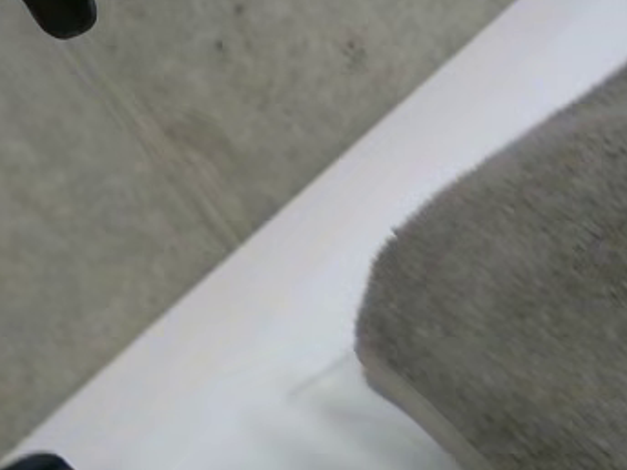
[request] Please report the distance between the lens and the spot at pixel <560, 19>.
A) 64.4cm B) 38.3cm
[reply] A
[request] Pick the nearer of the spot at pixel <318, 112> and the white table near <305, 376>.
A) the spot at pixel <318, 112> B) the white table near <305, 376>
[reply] B
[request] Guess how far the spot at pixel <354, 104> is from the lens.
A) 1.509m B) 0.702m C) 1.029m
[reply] B
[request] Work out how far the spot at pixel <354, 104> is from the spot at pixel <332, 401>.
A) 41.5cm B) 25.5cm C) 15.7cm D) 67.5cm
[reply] A
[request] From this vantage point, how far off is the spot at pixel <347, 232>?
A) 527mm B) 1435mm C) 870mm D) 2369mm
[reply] A
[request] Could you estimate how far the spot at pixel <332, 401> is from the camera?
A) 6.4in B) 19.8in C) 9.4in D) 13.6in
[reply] D
